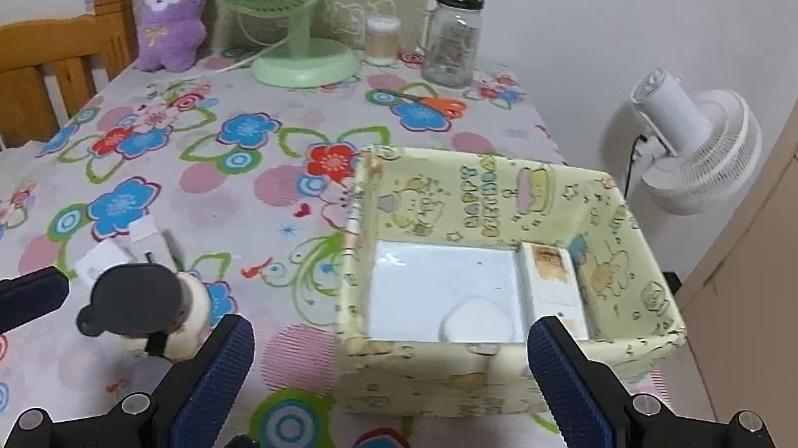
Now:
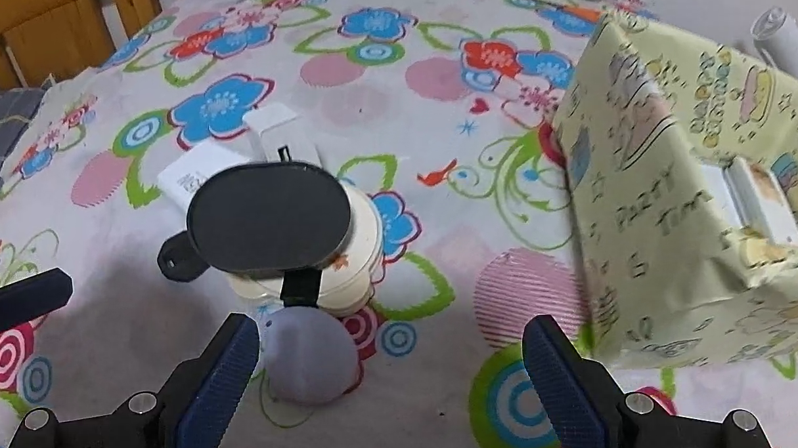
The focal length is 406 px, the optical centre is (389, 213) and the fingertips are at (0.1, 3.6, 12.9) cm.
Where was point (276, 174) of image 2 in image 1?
[141, 272]
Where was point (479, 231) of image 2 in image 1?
[275, 311]
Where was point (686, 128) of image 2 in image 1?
[460, 225]
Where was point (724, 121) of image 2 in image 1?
[501, 216]
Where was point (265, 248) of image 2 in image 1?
[133, 320]
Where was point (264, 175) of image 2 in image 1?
[134, 272]
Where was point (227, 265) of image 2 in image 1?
[114, 329]
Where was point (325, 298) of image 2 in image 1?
[168, 352]
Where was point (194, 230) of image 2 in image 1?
[94, 305]
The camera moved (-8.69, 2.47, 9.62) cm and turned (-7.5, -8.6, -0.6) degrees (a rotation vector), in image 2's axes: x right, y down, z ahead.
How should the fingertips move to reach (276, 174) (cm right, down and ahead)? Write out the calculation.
Match in image 1: (141, 272)
Lens distortion: too large to triangulate
Depth by eye ≈ 18.4 cm
Right of the camera ≈ -5.3 cm
Down from the camera ≈ -1.8 cm
From the fingertips = (right, down, depth) − fingertips = (-5.3, -1.8, 18.4) − (0.1, 3.6, 12.9) = (-5.4, -5.4, 5.5) cm
Would closing now pinch that exact spot? no
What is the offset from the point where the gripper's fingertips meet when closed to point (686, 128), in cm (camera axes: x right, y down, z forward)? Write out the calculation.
Match in image 1: (460, 225)
Lens distortion: too large to triangulate
Depth by eye ≈ 20.3 cm
Right of the camera ≈ 18.9 cm
Down from the camera ≈ -5.4 cm
From the fingertips = (right, down, depth) − fingertips = (18.9, -5.4, 20.3) − (0.1, 3.6, 12.9) = (18.8, -9.0, 7.4) cm
Would closing now pinch that exact spot? no
